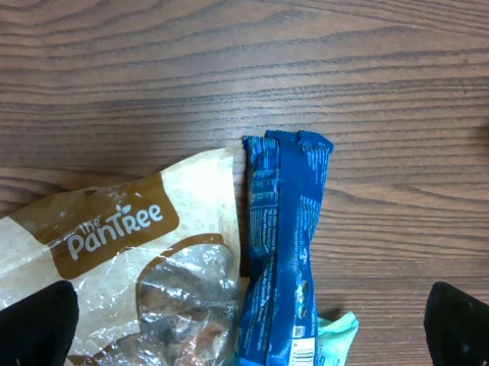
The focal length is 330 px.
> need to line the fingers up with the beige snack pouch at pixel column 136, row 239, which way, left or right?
left
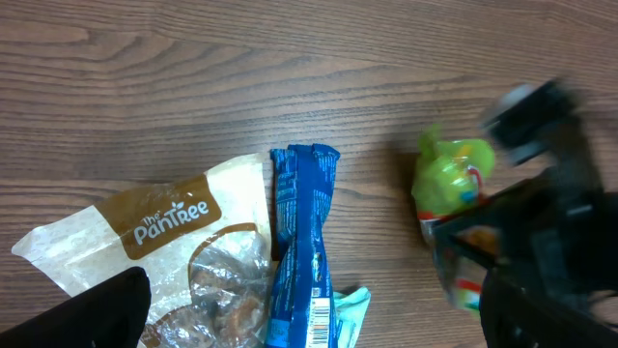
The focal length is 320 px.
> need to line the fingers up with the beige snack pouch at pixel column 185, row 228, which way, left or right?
left
